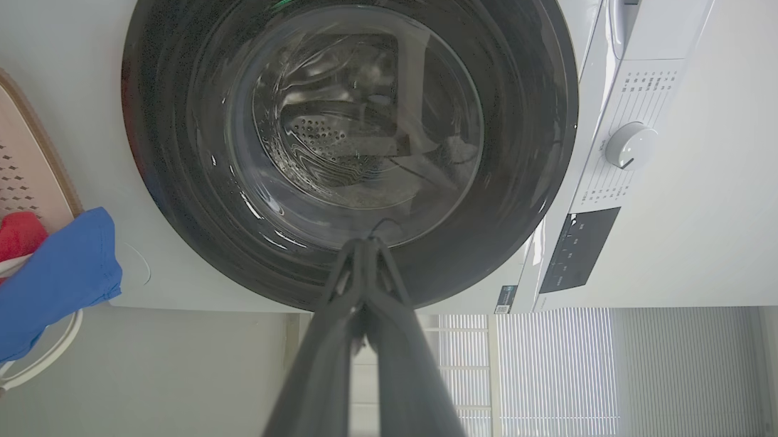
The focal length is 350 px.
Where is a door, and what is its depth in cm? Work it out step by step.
Position in the image: (539, 121)
Endpoints: (130, 144), (573, 144)
Apparent span = 573 - 130 = 443 px
Real span: about 49.0 cm
Distance = focal length * real span / apparent span = 350 * 49.0 / 443 = 38.7 cm
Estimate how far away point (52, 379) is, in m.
0.527
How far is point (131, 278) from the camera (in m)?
0.567
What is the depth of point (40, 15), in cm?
35.0
